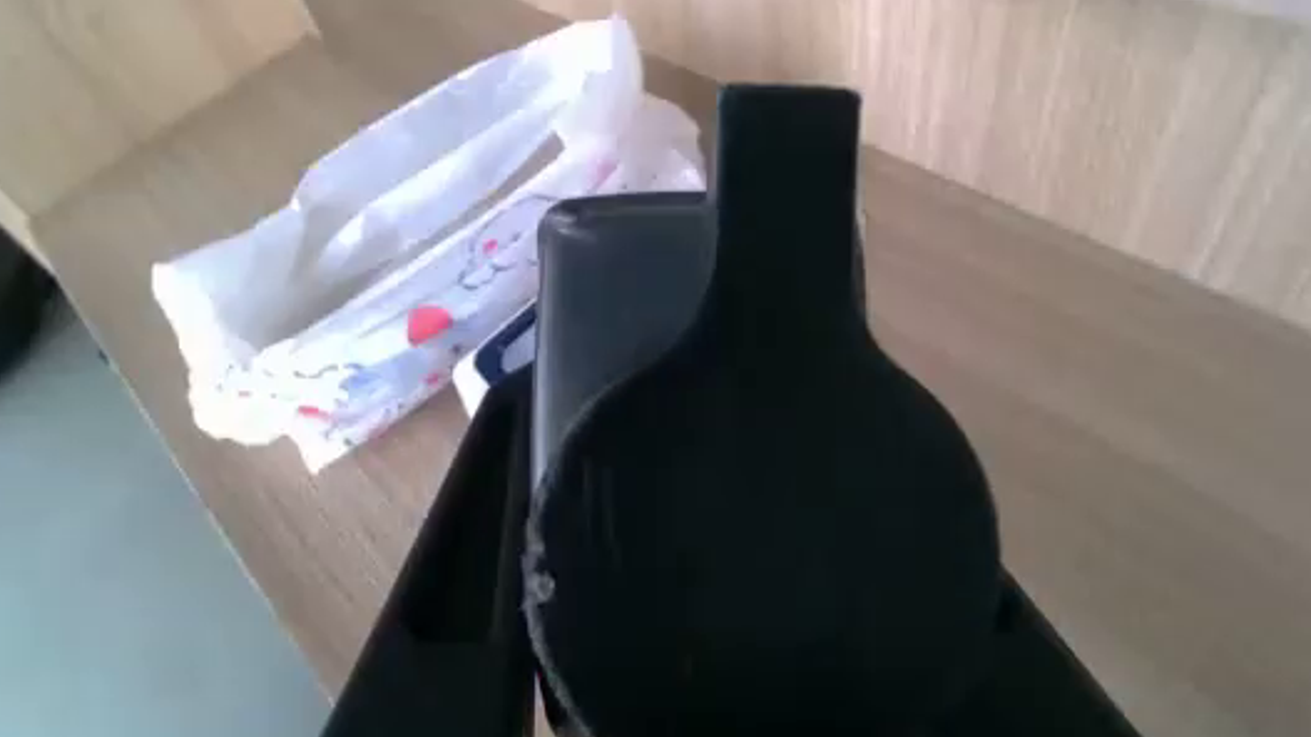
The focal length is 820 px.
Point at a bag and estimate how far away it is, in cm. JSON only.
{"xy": [366, 339], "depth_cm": 45.1}
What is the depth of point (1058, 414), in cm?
42.6
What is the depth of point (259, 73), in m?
0.780
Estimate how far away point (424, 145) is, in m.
0.570
